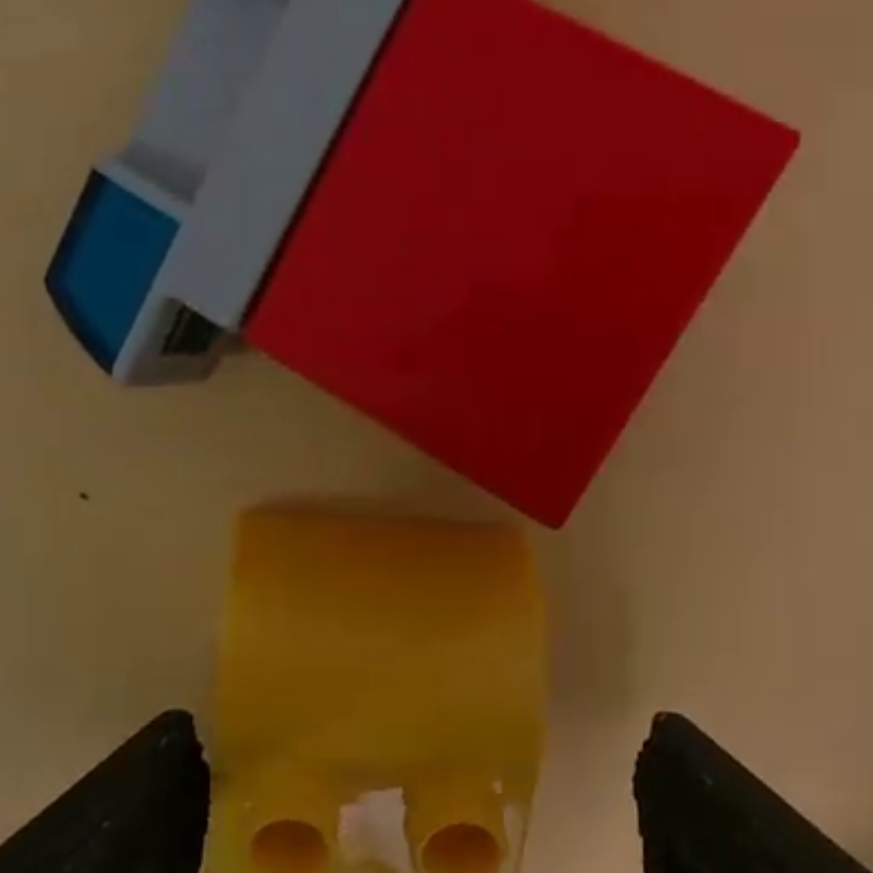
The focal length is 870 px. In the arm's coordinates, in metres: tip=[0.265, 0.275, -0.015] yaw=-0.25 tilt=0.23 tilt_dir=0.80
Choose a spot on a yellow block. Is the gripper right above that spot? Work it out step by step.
Yellow block: at (385, 642)
Going straight down, the gripper lands at: (419, 761)
Gap right in the picture ≈ -0.003 m
Gap up in the picture ≈ 0.018 m
Picture right, in the arm's axes = (cos(yaw), sin(yaw)) = (cos(-0.25), sin(-0.25)) = (0.969, -0.247)
Picture up, in the arm's axes = (-sin(yaw), cos(yaw)) = (0.247, 0.969)
Move = gap right · picture right + gap up · picture up = -0.003 · (0.969, -0.247) + 0.018 · (0.247, 0.969) = (0.002, 0.018) m
Target = tip + move = (0.265, 0.275) + (0.002, 0.018) = (0.267, 0.293) m
Length of the move = √(0.002² + 0.018²) = 0.018 m
Lined up (within 0.02 m)? 0.018 < 0.02, so yes
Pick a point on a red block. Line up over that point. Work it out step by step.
Red block: at (529, 219)
Going straight down, the gripper lands at: (419, 761)
Gap right in the picture ≈ 0.006 m
Gap up in the picture ≈ 0.057 m
Picture right, in the arm's axes = (cos(yaw), sin(yaw)) = (cos(-0.25), sin(-0.25)) = (0.969, -0.247)
Picture up, in the arm's axes = (-sin(yaw), cos(yaw)) = (0.247, 0.969)
Move = gap right · picture right + gap up · picture up = 0.006 · (0.969, -0.247) + 0.057 · (0.247, 0.969) = (0.020, 0.054) m
Target = tip + move = (0.265, 0.275) + (0.020, 0.054) = (0.285, 0.329) m
Length of the move = √(0.020² + 0.054²) = 0.058 m
Lined up before the move (within 0.02 m)? 0.058 ≥ 0.02, so no
